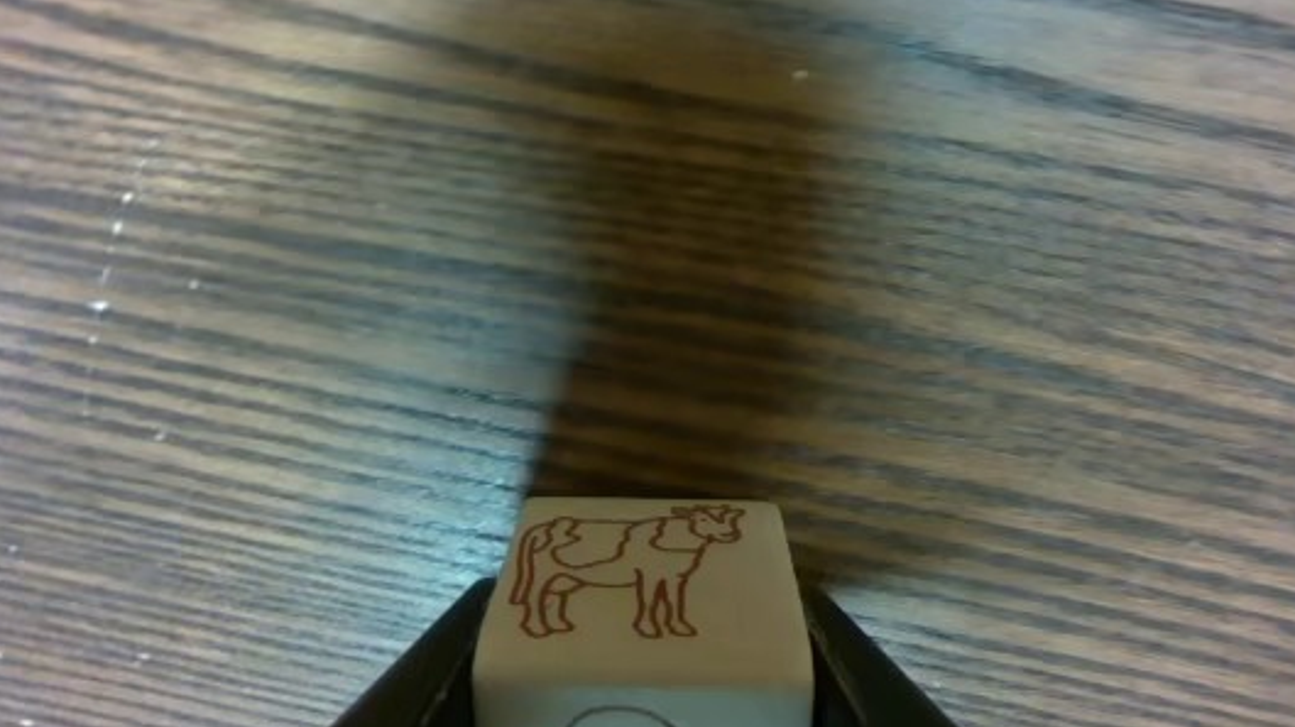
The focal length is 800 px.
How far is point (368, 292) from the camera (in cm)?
9.4
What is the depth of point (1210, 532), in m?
0.093
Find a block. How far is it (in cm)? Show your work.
Location: (642, 671)
Opposite edges: (481, 637), (806, 637)
Apparent span = 806 − 481 = 325 px
Real span ≈ 3.1 cm
Depth = focal length × real span / apparent span = 800 × 3.1 / 325 = 7.6 cm
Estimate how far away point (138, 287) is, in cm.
9.7
